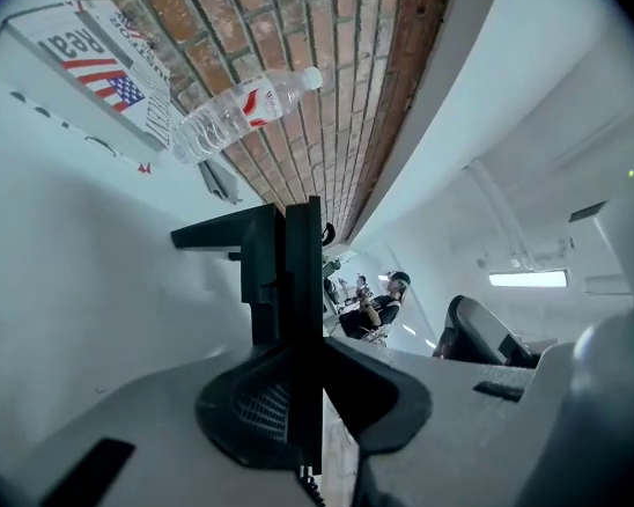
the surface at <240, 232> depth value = 110 mm.
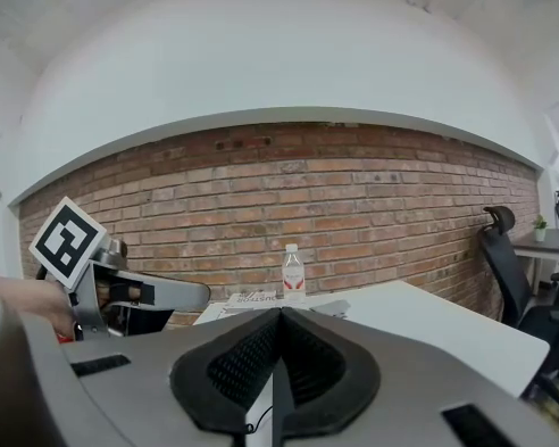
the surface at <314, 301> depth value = 588 mm.
